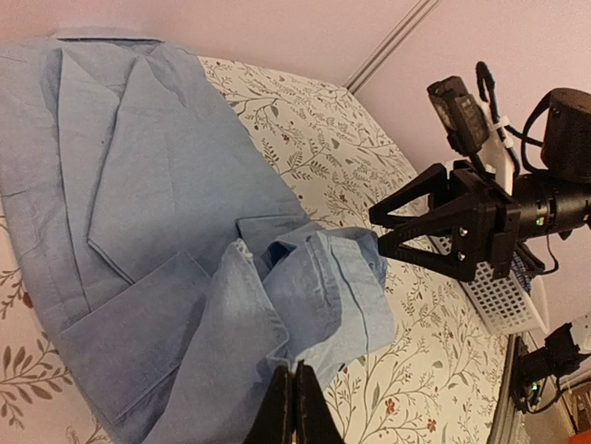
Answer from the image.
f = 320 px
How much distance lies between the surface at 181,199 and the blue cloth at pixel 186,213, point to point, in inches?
0.5 inches
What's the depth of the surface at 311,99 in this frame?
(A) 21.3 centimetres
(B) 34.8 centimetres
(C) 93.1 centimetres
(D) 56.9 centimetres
D
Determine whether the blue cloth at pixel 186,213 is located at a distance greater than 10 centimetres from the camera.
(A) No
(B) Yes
B
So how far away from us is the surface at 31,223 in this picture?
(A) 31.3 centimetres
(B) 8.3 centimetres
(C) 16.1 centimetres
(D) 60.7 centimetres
C
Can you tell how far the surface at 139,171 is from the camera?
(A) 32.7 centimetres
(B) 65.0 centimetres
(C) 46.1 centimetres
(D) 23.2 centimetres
D
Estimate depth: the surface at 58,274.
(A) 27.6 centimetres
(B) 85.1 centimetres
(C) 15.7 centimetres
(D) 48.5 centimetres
C
